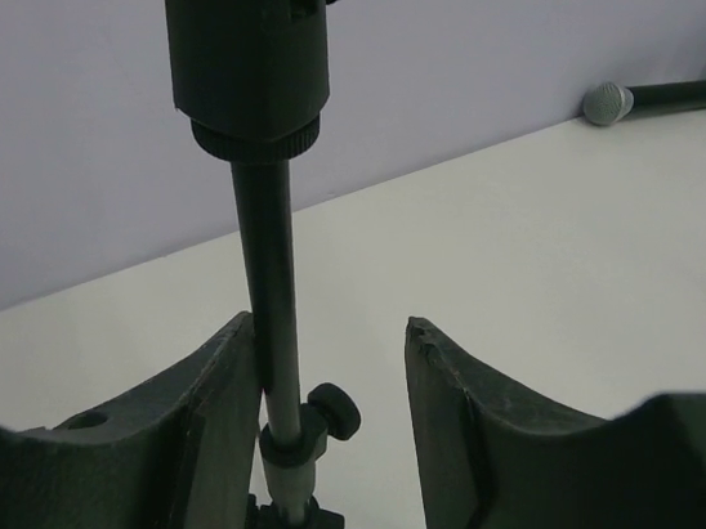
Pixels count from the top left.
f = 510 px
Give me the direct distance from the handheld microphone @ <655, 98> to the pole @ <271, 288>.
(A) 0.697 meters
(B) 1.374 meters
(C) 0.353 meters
(A)
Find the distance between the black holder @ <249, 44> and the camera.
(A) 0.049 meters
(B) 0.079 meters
(B)
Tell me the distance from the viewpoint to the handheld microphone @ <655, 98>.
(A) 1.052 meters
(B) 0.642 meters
(B)
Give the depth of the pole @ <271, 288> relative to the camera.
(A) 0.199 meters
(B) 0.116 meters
(B)
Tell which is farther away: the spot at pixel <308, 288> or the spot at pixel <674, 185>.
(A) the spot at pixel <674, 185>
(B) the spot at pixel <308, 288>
(A)
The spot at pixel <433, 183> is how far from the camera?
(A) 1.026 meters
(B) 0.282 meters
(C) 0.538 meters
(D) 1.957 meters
(C)
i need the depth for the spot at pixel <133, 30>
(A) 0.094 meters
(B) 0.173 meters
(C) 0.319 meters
(C)
